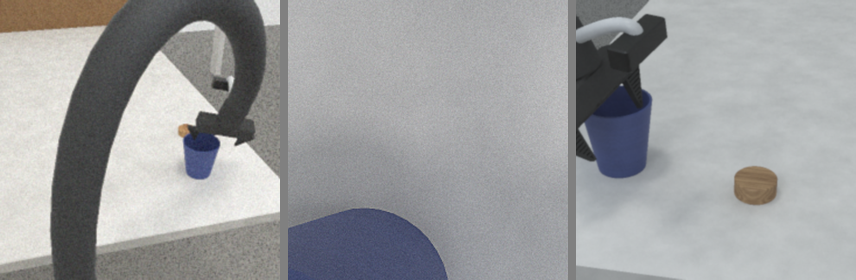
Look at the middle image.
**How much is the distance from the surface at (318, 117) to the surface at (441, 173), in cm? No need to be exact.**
It comes to 5 centimetres.

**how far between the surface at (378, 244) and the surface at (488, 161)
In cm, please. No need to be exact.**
It's about 6 centimetres.

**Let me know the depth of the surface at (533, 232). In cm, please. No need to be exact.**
Depth: 18 centimetres.

